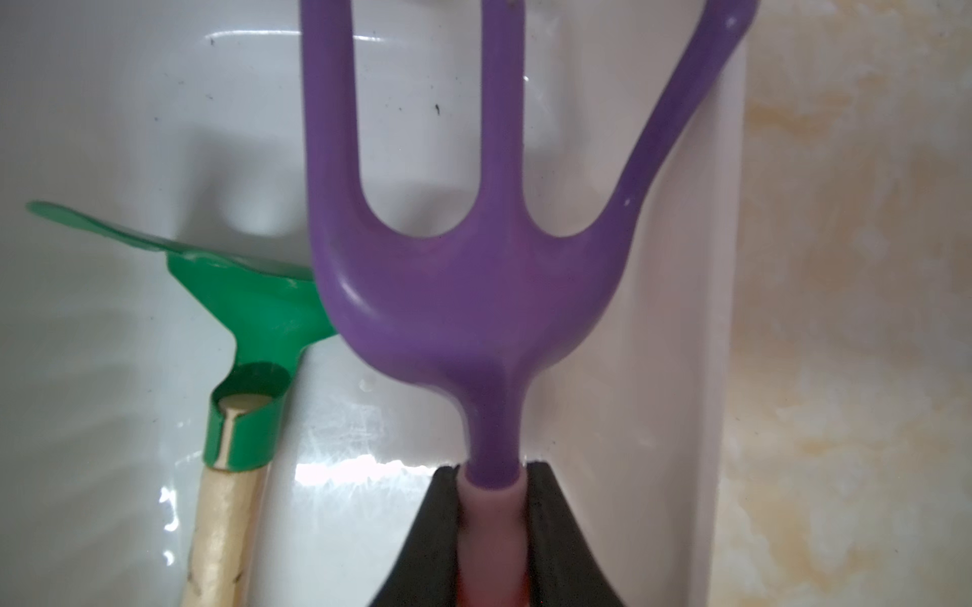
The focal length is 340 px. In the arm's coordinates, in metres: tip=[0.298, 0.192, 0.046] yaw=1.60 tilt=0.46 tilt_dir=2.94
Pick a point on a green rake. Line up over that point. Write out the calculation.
Green rake: at (252, 310)
Where the gripper would land: (491, 492)
Gap right in the image ≈ -0.069 m
Gap up in the image ≈ 0.047 m
Image right, in the arm's axes = (cos(yaw), sin(yaw)) = (cos(1.60), sin(1.60)) = (-0.029, 1.000)
Image up, in the arm's axes = (-sin(yaw), cos(yaw)) = (-1.000, -0.029)
Move = gap right × image right + gap up × image up = -0.069 × (-0.029, 1.000) + 0.047 × (-1.000, -0.029) = (-0.045, -0.070) m
Goal = tip + move = (0.298, 0.192) + (-0.045, -0.070) = (0.253, 0.122) m
Length of the move = √((-0.045)² + (-0.070)²) = 0.083 m
Lined up to begin with (within 0.02 m)? 0.083 ≥ 0.02, so no
